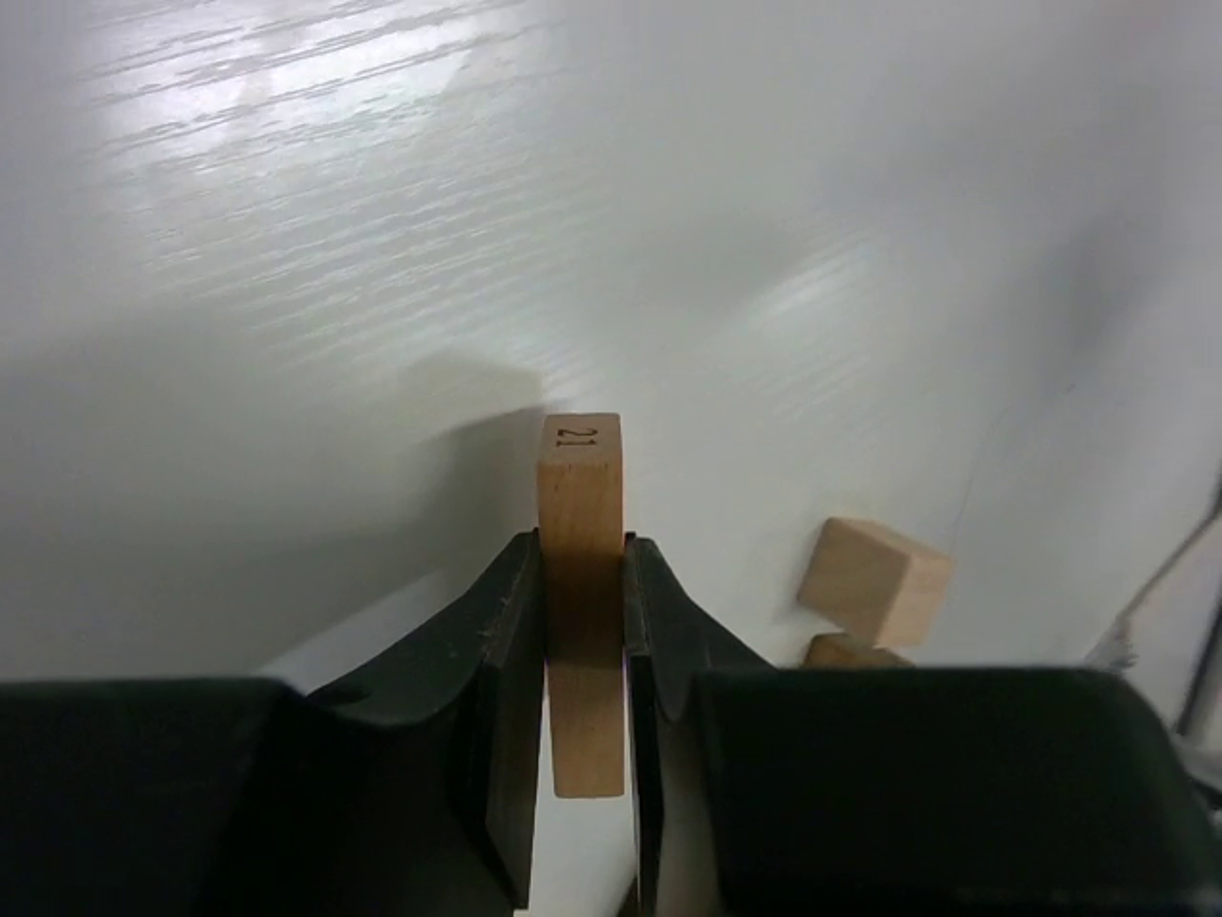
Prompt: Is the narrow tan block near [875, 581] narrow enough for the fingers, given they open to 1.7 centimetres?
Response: no

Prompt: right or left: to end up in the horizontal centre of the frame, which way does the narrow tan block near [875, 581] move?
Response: left

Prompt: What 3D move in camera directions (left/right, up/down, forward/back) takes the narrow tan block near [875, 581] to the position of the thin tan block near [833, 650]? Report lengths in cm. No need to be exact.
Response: 0 left / 3 down / 3 forward

